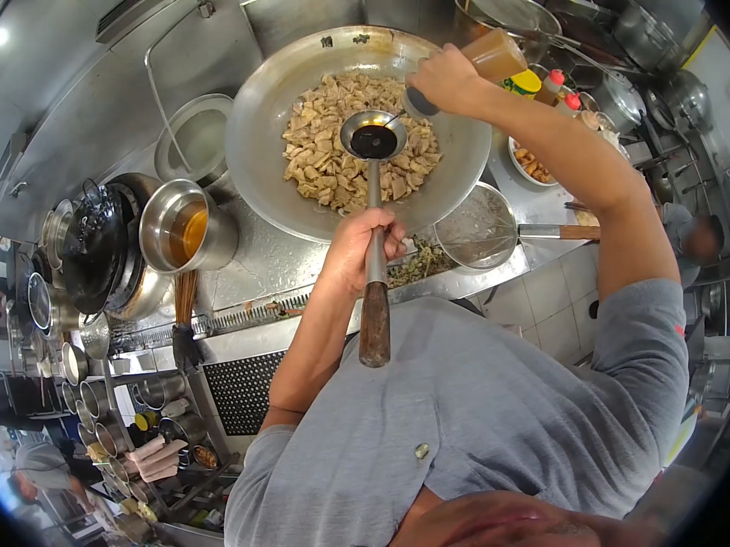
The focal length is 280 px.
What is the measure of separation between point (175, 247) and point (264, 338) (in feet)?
1.24

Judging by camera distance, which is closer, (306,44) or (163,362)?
(306,44)

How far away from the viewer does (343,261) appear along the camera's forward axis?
0.32 metres

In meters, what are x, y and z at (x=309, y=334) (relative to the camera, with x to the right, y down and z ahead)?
(-0.069, 0.078, 0.345)

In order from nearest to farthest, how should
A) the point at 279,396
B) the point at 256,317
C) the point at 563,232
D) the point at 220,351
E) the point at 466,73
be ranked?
the point at 466,73 → the point at 279,396 → the point at 563,232 → the point at 220,351 → the point at 256,317

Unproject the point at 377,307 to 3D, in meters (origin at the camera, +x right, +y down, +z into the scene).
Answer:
(0.012, 0.032, 0.260)

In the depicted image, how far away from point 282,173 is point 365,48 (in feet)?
1.28

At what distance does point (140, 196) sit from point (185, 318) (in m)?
0.43

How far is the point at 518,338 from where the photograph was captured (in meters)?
0.26

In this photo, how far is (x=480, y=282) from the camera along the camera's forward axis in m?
0.66

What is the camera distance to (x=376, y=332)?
24.5cm

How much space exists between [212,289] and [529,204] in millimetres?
957

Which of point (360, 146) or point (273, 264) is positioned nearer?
point (360, 146)

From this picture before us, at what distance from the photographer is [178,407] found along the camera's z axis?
1.10 metres

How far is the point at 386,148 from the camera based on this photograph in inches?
20.57

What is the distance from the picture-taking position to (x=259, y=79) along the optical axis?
0.50 m

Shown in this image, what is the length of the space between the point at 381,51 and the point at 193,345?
94.3 cm

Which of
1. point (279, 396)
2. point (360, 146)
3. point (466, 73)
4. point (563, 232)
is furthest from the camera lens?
point (563, 232)

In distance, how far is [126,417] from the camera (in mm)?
1318

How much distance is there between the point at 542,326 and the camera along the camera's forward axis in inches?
55.15

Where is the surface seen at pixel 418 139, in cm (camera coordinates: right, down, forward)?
(12.5, -30.3, 58.0)

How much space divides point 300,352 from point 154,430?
1354mm

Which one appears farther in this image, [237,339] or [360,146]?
[237,339]
